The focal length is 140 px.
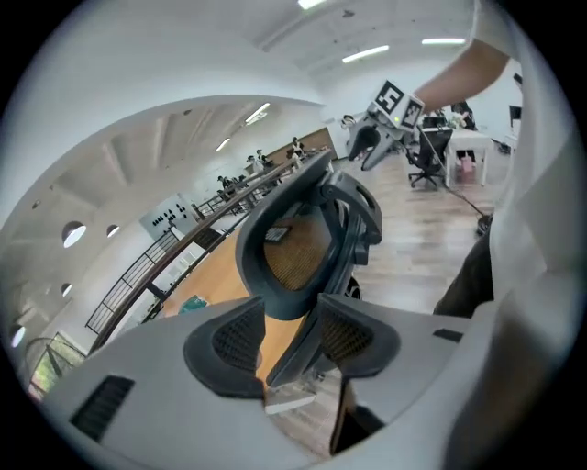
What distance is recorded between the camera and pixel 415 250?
43.24 inches

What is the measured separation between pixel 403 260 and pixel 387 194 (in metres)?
1.381

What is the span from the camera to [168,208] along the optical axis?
19.486ft

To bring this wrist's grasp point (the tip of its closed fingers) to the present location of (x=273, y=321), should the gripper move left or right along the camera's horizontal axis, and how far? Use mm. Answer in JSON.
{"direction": "left", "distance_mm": 72}

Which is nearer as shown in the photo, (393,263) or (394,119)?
(394,119)

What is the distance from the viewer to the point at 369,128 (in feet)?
0.822

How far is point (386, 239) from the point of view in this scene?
137.7 centimetres

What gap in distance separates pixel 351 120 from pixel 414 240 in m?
4.415

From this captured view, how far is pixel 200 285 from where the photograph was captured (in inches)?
30.82

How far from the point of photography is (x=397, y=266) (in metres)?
1.087

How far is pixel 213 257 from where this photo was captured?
1.028 meters

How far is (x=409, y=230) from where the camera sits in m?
1.299

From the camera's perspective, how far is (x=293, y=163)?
7.628 ft

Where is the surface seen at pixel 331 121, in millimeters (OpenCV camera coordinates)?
(1428, -4035, 4147)

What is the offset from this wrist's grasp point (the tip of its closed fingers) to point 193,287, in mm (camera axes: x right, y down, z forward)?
(-685, 326, 679)

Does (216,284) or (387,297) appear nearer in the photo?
(216,284)

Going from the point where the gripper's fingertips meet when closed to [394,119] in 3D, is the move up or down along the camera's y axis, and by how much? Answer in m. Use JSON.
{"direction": "up", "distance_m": 0.270}

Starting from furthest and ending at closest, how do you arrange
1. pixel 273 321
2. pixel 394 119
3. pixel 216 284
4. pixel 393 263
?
1. pixel 393 263
2. pixel 216 284
3. pixel 273 321
4. pixel 394 119

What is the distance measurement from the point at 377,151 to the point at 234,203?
143.4 cm

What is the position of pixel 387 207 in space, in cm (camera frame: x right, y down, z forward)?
(137.9, -35.4, 175.9)

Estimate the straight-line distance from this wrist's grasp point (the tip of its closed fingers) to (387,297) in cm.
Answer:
122.7

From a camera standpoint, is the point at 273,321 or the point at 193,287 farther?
the point at 193,287

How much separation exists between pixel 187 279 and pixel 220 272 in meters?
0.409

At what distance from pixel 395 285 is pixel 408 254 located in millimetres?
378

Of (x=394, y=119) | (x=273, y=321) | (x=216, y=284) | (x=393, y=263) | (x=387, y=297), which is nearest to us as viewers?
(x=394, y=119)

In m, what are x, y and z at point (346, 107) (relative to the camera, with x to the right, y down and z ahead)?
(1.847, -4.271, 3.606)

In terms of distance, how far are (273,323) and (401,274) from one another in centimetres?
119.7
